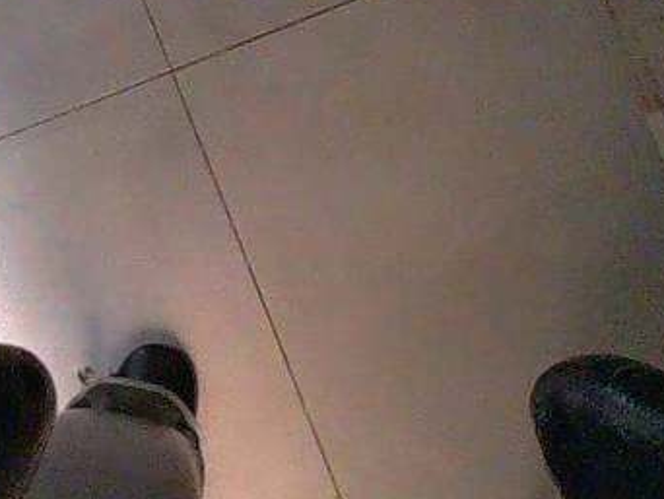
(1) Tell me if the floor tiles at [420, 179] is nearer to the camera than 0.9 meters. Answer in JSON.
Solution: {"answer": true}
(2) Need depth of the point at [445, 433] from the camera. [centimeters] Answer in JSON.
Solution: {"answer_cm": 62.5}
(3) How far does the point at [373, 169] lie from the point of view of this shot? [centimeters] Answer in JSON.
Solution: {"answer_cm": 62.0}
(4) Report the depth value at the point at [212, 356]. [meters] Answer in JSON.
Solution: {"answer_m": 0.600}
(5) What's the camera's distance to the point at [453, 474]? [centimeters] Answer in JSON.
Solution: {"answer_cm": 62.6}
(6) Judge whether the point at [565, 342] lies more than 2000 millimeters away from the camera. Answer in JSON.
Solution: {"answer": false}
